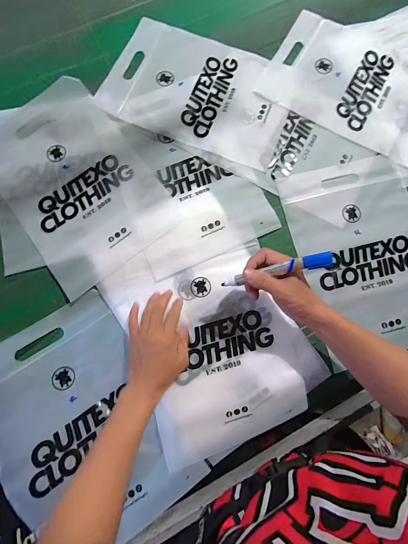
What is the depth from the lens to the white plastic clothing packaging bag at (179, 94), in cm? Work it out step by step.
Edges: (114, 63), (283, 122)
True size parallel to the image plane ≈ 36.5 cm
Apparent size = sqrt((283 - 114)^2 + (122 - 63)^2) = 179 px
Focal length ≈ 280 px
Distance = focal length * true size / apparent size = 280 * 36.5 / 179 = 57.1 cm
